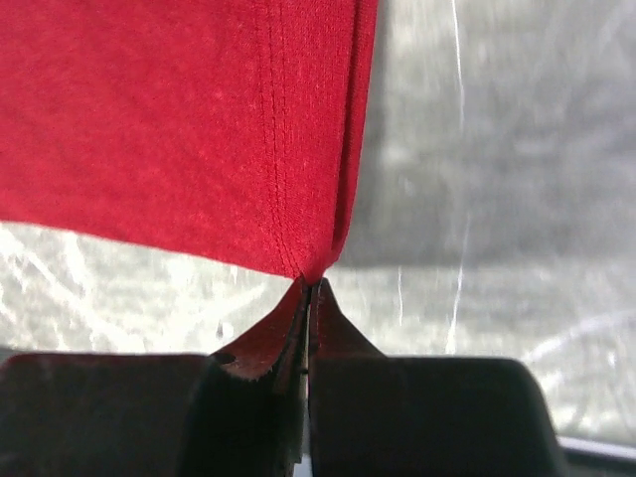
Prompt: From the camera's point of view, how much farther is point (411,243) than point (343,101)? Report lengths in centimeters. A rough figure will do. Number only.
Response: 4

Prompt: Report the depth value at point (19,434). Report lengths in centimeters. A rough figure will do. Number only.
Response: 3

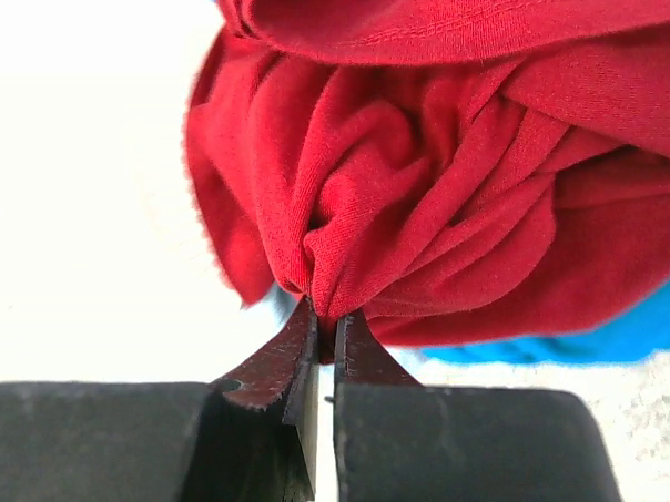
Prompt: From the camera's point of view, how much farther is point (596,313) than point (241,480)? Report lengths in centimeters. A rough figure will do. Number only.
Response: 12

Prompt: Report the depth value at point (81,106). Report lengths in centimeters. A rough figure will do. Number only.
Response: 36

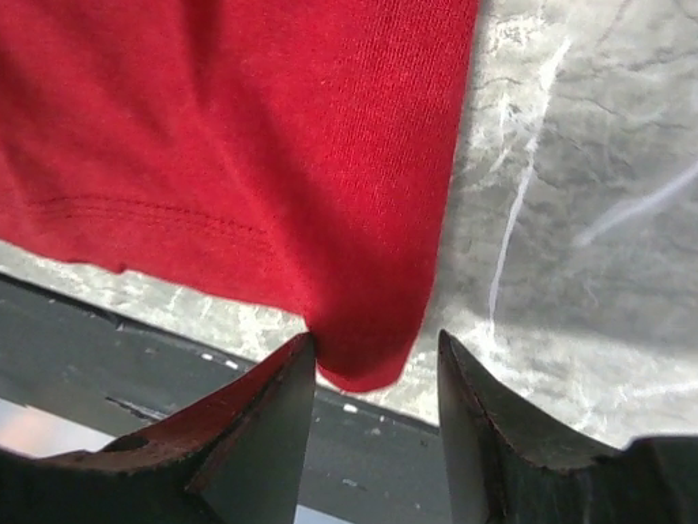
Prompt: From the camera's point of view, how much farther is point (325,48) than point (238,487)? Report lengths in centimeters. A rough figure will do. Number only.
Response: 3

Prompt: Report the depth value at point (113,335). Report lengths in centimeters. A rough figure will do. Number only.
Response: 24

